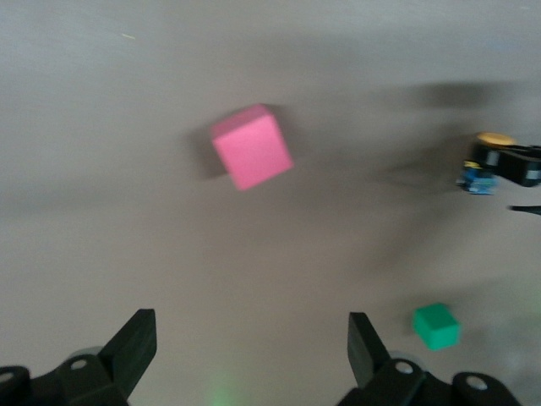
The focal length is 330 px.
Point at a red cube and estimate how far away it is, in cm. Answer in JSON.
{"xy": [252, 146], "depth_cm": 31.7}
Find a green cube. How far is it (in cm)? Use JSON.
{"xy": [437, 325], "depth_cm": 53.4}
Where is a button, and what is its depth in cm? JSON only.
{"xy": [497, 139], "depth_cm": 41.8}
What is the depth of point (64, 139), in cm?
33.2
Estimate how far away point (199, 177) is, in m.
0.379
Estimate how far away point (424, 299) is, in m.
0.556
